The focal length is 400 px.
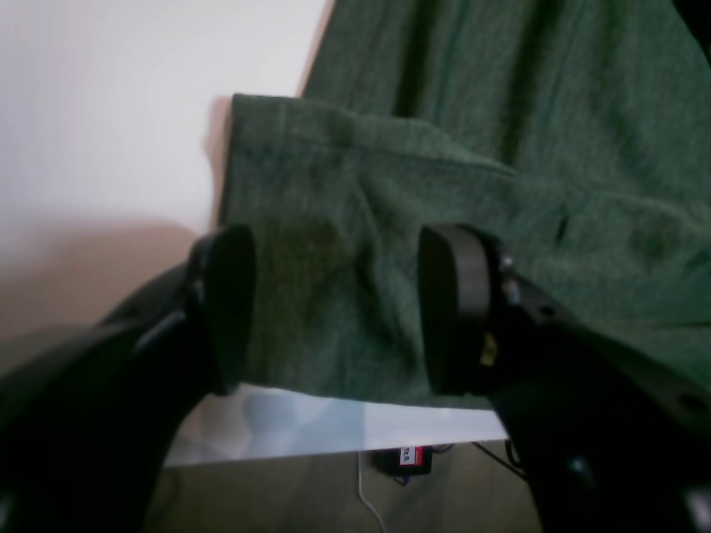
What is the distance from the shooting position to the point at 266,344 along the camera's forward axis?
0.130 metres

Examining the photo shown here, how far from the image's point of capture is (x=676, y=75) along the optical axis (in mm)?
160

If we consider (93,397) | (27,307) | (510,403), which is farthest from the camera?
(27,307)

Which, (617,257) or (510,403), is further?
(617,257)

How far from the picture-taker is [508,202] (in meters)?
0.139

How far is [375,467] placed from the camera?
2.992ft

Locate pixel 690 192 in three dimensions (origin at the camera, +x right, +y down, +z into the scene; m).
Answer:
(0.135, -0.030, 0.164)

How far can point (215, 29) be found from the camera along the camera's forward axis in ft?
0.400

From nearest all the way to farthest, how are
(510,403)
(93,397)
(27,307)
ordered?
(93,397), (510,403), (27,307)

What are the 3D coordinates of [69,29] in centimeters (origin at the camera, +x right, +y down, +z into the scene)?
(-8.5, -7.0, 11.7)

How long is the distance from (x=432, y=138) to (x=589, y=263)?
79 millimetres

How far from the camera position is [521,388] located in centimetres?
8.2

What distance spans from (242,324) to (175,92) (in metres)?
0.076

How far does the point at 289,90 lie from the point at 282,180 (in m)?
0.029

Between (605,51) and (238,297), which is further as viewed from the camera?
(605,51)

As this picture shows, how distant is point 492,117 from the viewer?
5.67 inches

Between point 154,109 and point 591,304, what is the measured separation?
0.170 m

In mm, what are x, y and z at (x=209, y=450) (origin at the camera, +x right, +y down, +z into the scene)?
(-50, 63, 136)

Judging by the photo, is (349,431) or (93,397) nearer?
(93,397)

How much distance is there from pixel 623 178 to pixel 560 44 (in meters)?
0.057

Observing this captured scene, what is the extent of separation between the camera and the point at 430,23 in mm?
131

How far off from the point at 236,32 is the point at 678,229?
0.171 m

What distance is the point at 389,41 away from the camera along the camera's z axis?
0.131 m
